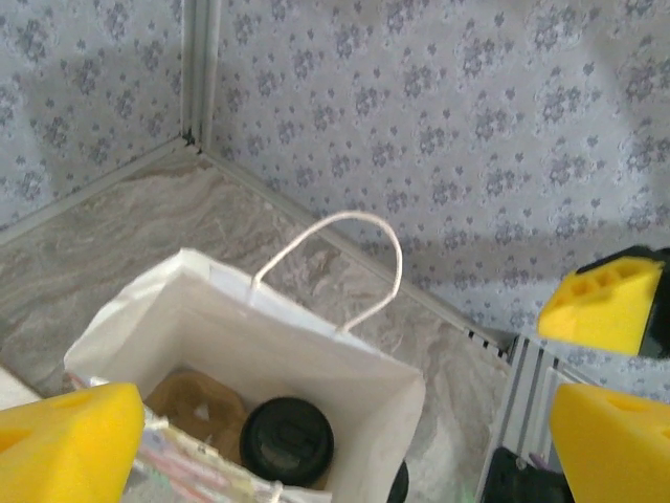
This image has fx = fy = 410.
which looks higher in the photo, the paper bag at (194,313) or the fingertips the paper bag at (194,313)
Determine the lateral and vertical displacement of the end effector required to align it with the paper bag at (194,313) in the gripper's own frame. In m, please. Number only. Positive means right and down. -0.144, 0.150
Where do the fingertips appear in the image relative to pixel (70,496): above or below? above
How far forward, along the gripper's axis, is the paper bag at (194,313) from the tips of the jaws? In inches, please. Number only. 10.1
